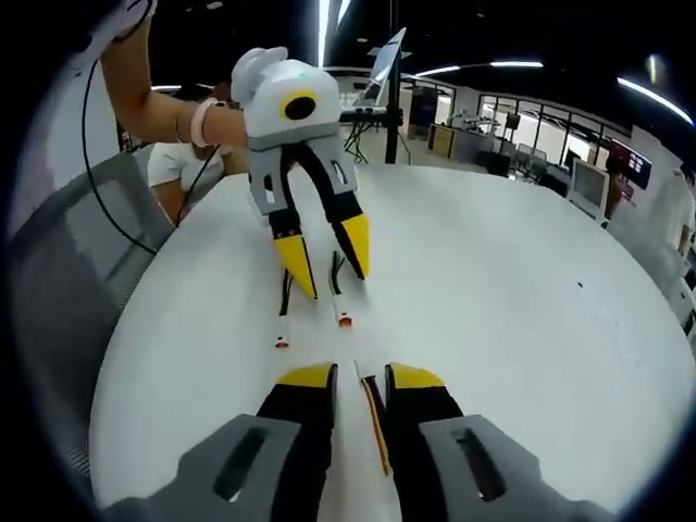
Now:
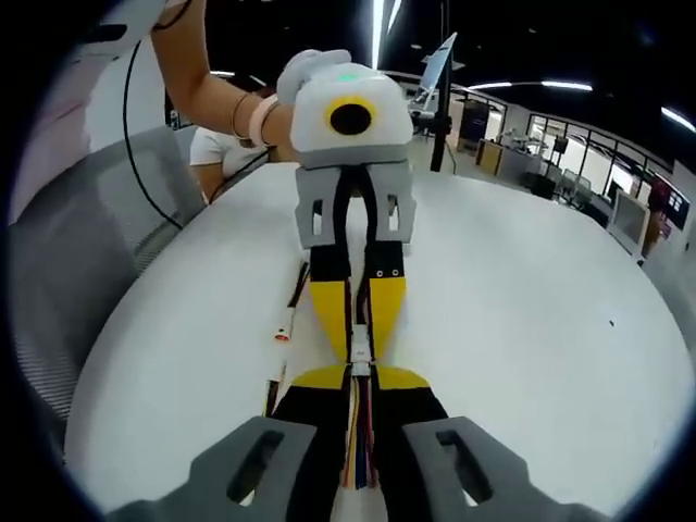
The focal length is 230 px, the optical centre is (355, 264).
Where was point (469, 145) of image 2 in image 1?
[420, 131]
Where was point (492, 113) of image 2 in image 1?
[440, 97]
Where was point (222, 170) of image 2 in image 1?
[180, 186]
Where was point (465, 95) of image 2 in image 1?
[413, 82]
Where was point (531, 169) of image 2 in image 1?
[484, 147]
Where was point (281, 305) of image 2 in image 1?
[271, 313]
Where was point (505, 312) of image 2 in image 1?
[478, 287]
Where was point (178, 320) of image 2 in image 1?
[174, 346]
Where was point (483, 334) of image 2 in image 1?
[461, 309]
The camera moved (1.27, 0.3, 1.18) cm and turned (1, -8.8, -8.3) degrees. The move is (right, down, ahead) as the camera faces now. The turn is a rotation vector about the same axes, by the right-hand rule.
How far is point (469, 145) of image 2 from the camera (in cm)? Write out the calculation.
In image 1: (420, 131)
Lens distortion: too large to triangulate
Estimated depth ≈ 454.3 cm
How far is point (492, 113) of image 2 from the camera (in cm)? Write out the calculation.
In image 1: (440, 97)
Lens distortion: too large to triangulate
Estimated depth ≈ 422.1 cm
